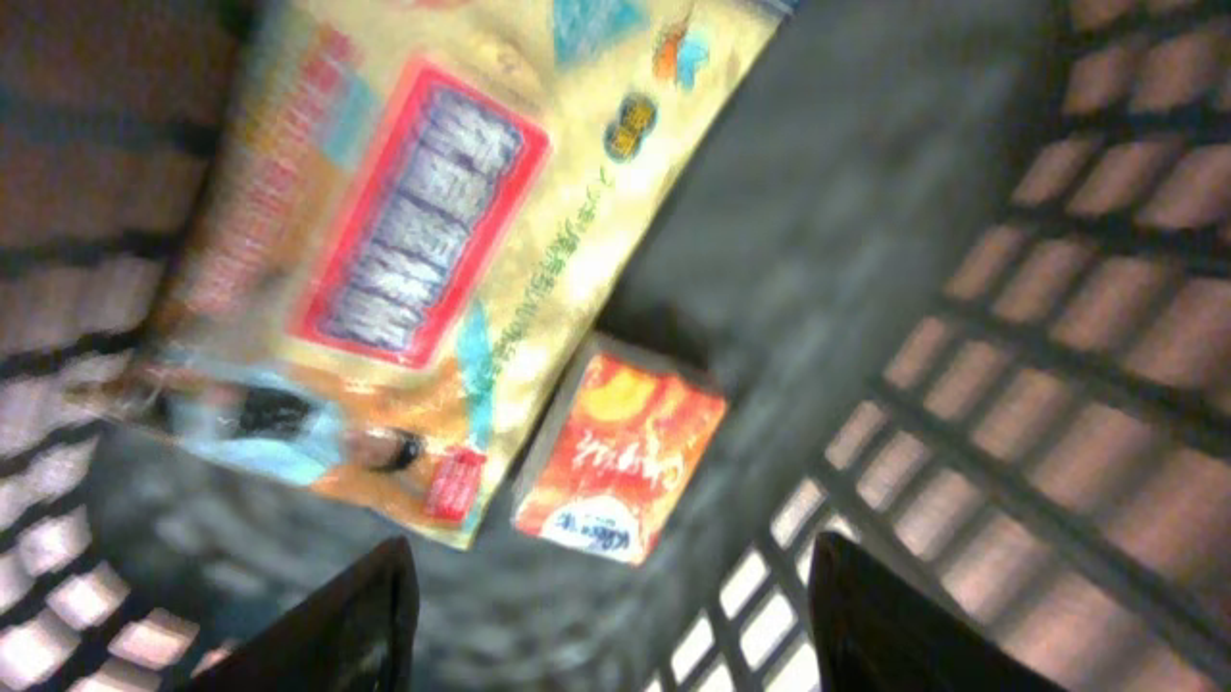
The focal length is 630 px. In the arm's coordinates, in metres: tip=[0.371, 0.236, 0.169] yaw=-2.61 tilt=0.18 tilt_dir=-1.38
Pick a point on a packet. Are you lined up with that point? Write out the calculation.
Packet: at (464, 135)
Spot straight below the gripper: (594, 351)
Error right in the image: about -0.037 m
Error up in the image: about 0.067 m
Image right, in the arm's axes = (cos(yaw), sin(yaw)) = (cos(-2.61), sin(-2.61)) = (-0.862, -0.507)
Image up, in the arm's axes = (-sin(yaw), cos(yaw)) = (0.507, -0.862)
Move = error right * image right + error up * image up = -0.037 * (-0.862, -0.507) + 0.067 * (0.507, -0.862) = (0.066, -0.039) m
New position = tip + move = (0.371, 0.236) + (0.066, -0.039) = (0.437, 0.197) m
Length of the move = sqrt(0.066^2 + (-0.039)^2) = 0.077 m
Lined up (within 0.02 m)? 0.077 >= 0.02, so no
